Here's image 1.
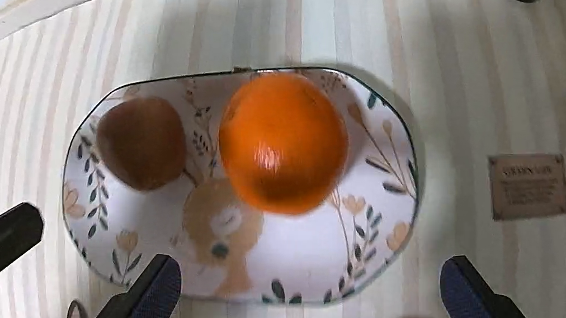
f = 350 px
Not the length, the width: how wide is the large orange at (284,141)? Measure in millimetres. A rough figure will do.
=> 71 millimetres
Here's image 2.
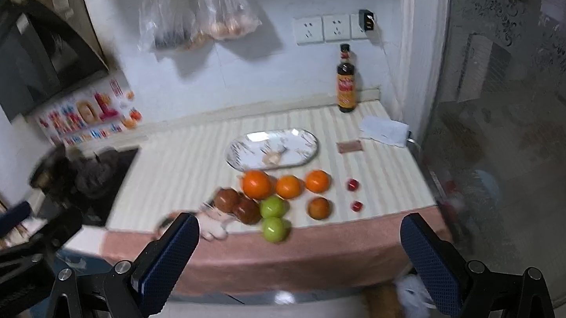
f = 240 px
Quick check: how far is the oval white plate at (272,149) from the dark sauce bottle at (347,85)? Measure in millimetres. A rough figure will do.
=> 323 millimetres
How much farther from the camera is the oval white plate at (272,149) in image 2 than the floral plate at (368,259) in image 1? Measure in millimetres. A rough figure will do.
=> 542 millimetres
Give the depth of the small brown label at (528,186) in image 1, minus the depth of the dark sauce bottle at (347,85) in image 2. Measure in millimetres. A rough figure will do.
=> -552 millimetres
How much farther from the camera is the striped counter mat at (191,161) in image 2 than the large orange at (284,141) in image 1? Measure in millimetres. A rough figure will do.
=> 599 millimetres
